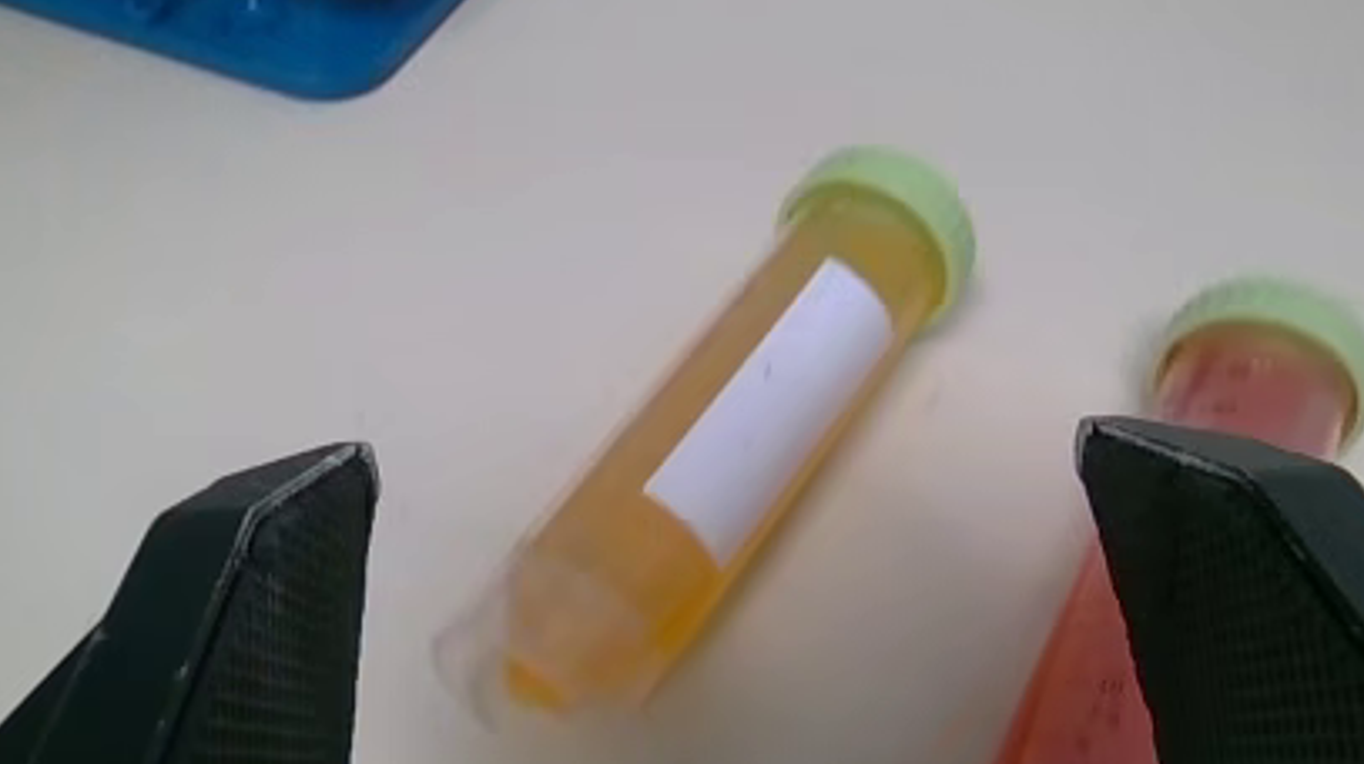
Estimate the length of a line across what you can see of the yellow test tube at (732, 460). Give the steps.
Real size: about 2.4 cm
Opposite edges: (650, 396), (787, 504)
Size in pixels = sqrt((787 - 650)^2 + (504 - 396)^2) = 174 px
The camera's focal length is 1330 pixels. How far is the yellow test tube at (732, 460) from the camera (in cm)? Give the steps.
Depth = focal length * real size / size in pixels = 1330 * 2.4 / 174 = 18.3 cm
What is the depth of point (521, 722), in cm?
16.9
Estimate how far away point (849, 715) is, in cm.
17.3
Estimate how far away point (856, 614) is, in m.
0.183
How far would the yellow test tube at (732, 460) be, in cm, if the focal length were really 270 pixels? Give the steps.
Depth = focal length * real size / size in pixels = 270 * 2.4 / 174 = 3.7 cm
